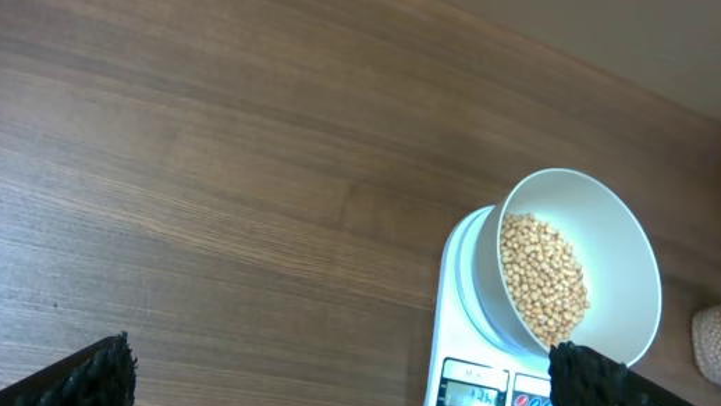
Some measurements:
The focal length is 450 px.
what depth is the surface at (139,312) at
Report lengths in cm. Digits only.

33.6

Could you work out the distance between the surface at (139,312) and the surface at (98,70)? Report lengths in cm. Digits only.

21.3

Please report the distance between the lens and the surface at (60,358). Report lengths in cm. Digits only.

31.0

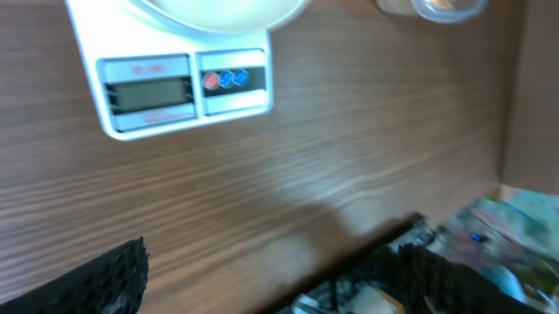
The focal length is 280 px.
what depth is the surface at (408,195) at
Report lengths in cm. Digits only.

50.5

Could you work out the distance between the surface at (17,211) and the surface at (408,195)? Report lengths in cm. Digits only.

51.8

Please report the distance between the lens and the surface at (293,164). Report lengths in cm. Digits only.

34.2

